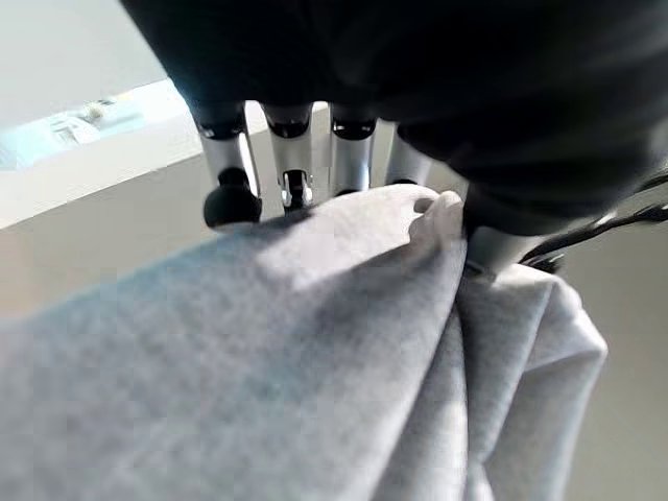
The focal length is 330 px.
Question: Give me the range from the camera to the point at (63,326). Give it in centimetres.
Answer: 5.1 centimetres

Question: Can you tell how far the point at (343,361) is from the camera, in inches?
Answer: 2.5 inches

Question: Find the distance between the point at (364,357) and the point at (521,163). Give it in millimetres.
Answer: 43 millimetres

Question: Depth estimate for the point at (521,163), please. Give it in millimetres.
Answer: 51 millimetres

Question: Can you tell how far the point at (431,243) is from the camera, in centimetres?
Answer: 8.0 centimetres

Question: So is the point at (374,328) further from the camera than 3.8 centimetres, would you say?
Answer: Yes

